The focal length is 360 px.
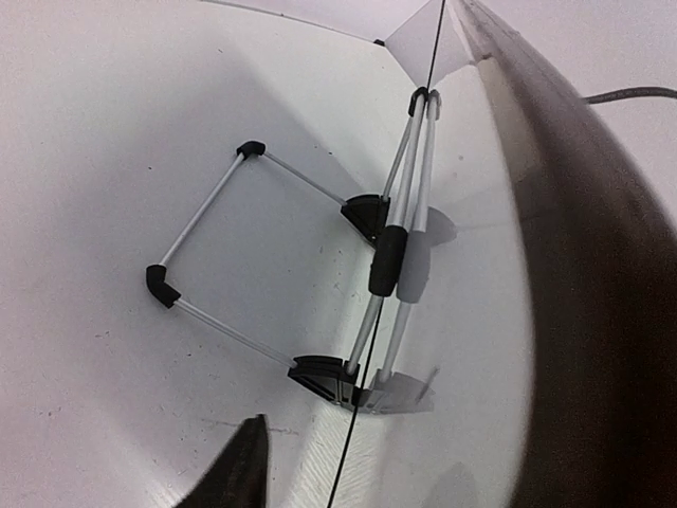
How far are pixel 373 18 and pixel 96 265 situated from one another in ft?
2.19

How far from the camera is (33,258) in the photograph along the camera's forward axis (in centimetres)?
14.4

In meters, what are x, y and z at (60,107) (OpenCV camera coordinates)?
(-0.181, -0.094, 0.183)

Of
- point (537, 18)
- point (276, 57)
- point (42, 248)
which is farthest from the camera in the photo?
point (537, 18)

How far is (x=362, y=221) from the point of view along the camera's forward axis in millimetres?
316

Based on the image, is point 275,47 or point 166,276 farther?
point 275,47

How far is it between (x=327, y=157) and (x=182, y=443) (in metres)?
0.28

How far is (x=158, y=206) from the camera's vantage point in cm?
20.9

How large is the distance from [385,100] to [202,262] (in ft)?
1.39

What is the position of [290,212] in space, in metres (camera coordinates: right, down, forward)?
(-0.031, -0.028, 0.284)

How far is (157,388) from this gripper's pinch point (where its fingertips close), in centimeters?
11.5

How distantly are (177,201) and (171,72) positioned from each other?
13.2 cm

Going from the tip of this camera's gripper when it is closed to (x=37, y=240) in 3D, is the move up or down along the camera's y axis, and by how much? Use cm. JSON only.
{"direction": "up", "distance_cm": 5.6}

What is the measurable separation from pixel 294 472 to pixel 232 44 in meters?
0.39

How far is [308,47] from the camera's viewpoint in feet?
1.45

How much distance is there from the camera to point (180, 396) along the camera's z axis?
0.17 metres

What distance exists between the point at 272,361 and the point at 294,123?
23.0cm

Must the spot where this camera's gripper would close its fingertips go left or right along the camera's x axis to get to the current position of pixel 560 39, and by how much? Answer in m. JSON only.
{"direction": "right", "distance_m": 0.421}

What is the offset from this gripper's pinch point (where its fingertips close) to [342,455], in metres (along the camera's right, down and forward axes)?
(0.008, 0.087, 0.121)

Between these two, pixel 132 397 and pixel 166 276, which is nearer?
pixel 132 397

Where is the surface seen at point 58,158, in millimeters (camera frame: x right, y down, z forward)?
(-165, -55, 173)

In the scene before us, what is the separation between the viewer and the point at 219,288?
0.21 meters

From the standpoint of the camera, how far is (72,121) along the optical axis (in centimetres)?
18.7

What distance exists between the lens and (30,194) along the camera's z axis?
15.3 cm

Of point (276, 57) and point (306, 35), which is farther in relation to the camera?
point (306, 35)

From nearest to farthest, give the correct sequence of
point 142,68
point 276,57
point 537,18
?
point 142,68, point 276,57, point 537,18

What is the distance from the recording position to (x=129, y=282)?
17.8 centimetres
